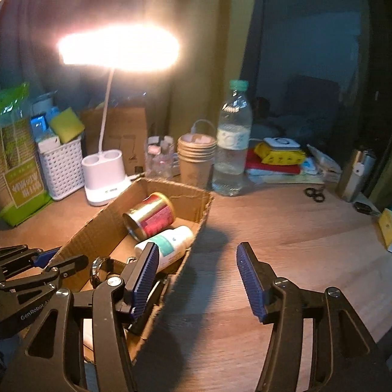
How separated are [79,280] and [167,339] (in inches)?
5.21

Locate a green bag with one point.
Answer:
[9, 162]

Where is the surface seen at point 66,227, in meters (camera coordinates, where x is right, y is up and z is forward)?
(-0.237, -0.058, 0.277)

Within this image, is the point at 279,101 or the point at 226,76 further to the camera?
the point at 279,101

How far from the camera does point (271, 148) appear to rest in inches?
17.37

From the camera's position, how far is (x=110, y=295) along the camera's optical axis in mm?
65

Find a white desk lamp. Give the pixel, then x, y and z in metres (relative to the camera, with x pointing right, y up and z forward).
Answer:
(103, 178), at (-0.192, 0.037, 0.354)

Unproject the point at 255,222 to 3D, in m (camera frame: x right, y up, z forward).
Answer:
(0.110, -0.050, 0.331)

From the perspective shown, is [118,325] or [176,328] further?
[176,328]

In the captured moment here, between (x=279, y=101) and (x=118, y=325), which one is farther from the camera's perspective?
(x=279, y=101)

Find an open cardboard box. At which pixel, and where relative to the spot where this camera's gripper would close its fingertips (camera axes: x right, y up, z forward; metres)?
(94, 229), offset (-0.135, -0.006, 0.088)

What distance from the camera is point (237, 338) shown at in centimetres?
16.4

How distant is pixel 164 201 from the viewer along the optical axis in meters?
0.268

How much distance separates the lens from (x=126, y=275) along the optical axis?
8.4 cm

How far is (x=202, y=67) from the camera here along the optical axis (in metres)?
0.391

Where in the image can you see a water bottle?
(232, 138)

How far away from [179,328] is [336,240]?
1.077ft

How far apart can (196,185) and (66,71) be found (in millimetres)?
492

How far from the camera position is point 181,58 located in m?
0.372

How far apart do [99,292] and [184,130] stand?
18.75 inches

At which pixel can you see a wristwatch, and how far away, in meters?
(102, 268), 0.191 meters

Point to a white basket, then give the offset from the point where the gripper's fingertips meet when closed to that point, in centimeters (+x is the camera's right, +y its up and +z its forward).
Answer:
[63,168], offset (-27.8, 9.5, 18.4)

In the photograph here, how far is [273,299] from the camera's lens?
2.75 inches
